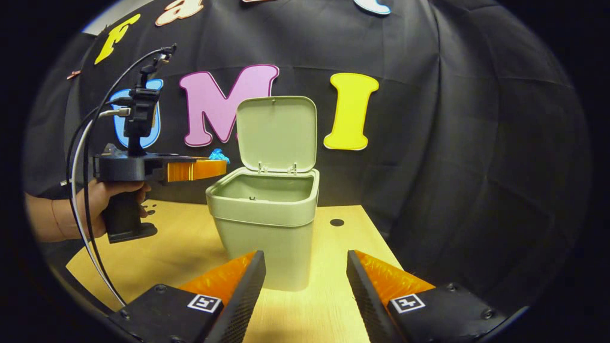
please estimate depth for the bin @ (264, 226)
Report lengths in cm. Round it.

30 cm

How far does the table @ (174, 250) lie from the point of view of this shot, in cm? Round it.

46 cm

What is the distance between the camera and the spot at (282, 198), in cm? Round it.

52 cm

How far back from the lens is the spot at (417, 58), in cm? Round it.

48 cm

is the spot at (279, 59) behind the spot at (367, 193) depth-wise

Nope

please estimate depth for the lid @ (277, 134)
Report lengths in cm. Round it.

45 cm

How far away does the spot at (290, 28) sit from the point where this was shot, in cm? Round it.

45 cm

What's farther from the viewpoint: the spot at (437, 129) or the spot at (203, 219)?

The spot at (203, 219)

